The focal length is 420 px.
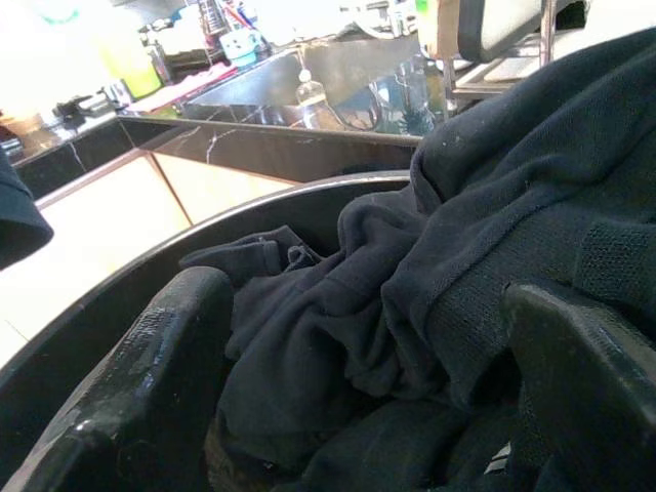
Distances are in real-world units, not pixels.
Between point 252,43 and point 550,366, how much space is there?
124.5cm

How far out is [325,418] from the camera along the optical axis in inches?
8.21

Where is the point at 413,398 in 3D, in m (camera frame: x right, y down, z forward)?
(0.038, 0.072, 0.195)

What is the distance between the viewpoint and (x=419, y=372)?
6.77 inches

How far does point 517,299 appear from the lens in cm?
9.3

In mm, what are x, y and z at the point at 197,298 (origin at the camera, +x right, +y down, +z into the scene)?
(-26, 11, 82)

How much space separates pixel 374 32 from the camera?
3.213 ft

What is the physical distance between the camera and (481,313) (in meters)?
0.115

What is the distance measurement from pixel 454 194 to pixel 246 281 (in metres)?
0.141

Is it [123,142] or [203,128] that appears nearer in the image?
[203,128]

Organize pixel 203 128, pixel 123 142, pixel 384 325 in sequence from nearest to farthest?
pixel 384 325, pixel 203 128, pixel 123 142

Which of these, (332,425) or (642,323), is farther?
(332,425)

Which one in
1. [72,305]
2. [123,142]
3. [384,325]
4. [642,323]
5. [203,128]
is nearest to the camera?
[642,323]

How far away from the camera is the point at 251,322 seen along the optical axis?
23.8cm

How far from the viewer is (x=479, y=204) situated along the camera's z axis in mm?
143

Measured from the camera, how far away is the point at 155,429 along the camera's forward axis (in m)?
0.061

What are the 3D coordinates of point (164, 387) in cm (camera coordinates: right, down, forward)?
(-2.5, 2.2, 6.4)

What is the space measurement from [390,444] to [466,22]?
0.330m

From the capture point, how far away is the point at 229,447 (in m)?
0.231

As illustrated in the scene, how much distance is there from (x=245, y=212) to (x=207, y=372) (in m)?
0.195

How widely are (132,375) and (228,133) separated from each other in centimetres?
75.2

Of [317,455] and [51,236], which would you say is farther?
[51,236]

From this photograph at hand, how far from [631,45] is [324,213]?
0.166 metres
